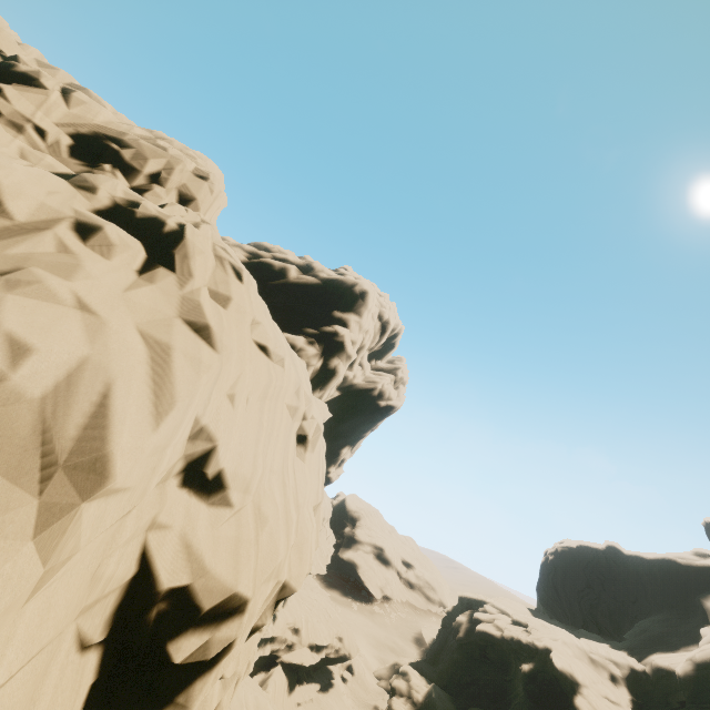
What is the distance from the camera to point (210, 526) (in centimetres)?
862

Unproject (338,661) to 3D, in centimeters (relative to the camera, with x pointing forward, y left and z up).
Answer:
(4941, 224, -4269)

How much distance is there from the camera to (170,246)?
37.2 ft

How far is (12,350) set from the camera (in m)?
5.75

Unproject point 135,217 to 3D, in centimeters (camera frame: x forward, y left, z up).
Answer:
(1188, 733, 458)

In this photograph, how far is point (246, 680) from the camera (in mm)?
34844

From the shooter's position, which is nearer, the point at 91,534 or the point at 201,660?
the point at 91,534

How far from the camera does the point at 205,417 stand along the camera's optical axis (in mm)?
8336

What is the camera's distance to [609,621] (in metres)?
47.6

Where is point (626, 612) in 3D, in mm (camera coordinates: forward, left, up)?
(47375, -36197, -34421)

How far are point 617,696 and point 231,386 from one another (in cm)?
4483

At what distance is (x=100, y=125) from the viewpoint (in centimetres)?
1702

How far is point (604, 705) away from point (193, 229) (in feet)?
151

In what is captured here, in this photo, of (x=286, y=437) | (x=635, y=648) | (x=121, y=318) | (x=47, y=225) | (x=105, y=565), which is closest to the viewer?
(x=105, y=565)

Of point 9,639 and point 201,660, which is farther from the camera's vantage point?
point 201,660

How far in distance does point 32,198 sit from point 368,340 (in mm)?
30871

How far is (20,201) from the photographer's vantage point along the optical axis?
28.6 ft

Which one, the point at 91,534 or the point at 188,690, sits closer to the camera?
the point at 91,534

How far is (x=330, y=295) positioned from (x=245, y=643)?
84.1 ft

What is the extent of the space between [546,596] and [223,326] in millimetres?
70279

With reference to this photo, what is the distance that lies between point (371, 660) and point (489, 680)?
30.9 meters

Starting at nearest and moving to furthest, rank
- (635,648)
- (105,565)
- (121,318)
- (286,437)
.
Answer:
(105,565)
(121,318)
(286,437)
(635,648)

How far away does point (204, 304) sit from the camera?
389 inches
